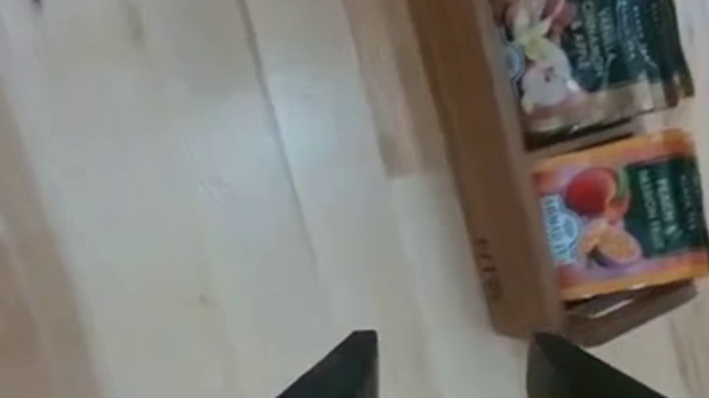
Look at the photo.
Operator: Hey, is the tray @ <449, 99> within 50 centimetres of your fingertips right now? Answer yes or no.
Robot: Yes.
